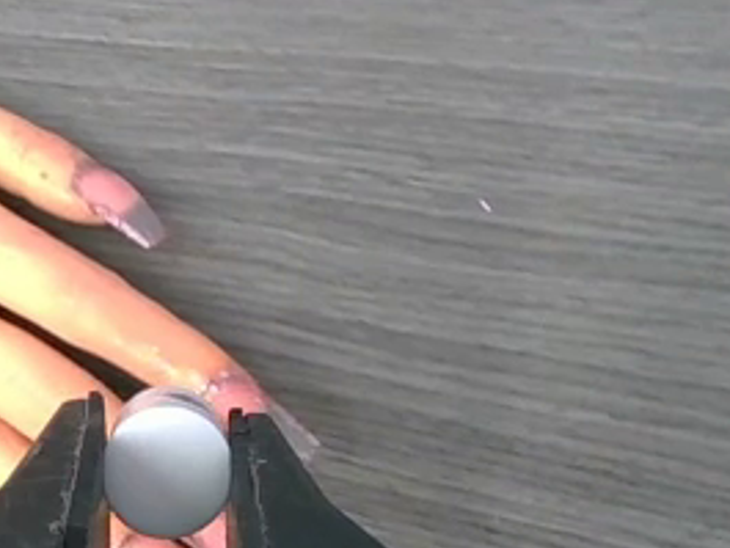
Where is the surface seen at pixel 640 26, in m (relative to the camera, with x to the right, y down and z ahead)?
(0.053, -0.048, 0.224)

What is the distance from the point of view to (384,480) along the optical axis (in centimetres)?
20.9

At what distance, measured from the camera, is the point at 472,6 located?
23.4 centimetres

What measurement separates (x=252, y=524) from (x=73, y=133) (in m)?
0.17

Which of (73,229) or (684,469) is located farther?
(73,229)

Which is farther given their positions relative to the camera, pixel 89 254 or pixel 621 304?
pixel 89 254

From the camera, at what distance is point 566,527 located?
199mm

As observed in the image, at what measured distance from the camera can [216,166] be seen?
0.24m

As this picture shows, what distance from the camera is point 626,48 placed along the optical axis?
22.3cm

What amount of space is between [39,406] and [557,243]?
10.5 centimetres

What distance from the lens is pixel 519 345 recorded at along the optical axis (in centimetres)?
21.1

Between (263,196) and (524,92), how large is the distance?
0.06 m

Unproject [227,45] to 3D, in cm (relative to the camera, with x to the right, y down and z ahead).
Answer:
(-3.2, -5.2, 24.6)

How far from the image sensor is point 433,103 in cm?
22.9

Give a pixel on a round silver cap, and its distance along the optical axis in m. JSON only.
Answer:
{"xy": [169, 461], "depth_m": 0.125}

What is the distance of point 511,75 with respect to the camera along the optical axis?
22.7 cm

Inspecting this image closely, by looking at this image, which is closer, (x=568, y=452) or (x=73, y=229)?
(x=568, y=452)

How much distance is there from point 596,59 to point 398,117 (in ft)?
0.13
